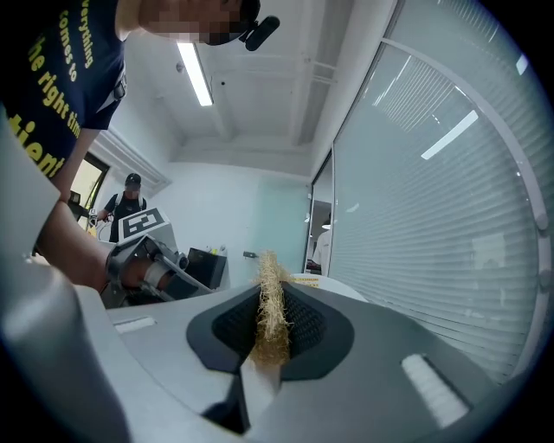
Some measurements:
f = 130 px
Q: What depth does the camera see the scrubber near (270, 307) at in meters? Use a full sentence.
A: The camera is separated from the scrubber near (270, 307) by 0.08 m.
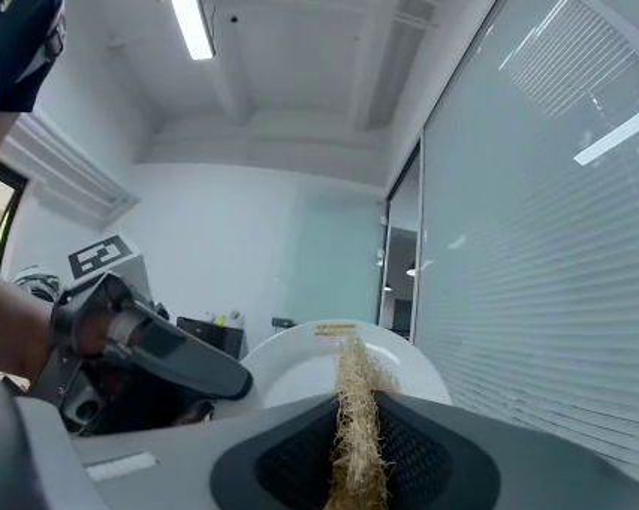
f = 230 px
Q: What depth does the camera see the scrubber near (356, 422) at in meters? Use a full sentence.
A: The camera is separated from the scrubber near (356, 422) by 0.08 m.
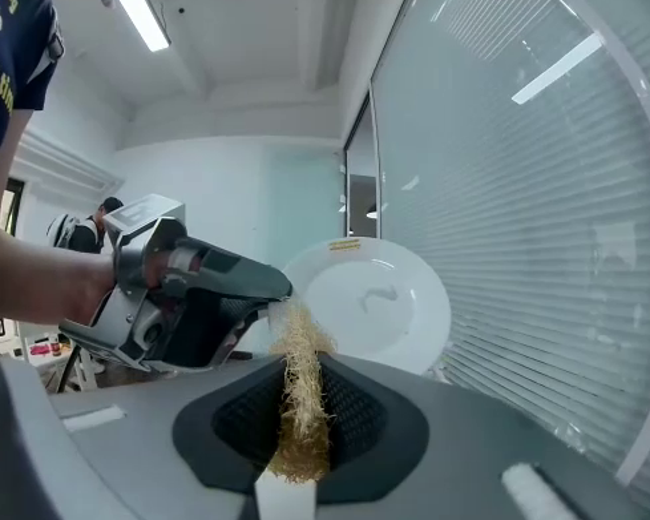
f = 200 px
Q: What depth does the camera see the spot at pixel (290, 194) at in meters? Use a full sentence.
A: The camera is separated from the spot at pixel (290, 194) by 1.99 m.
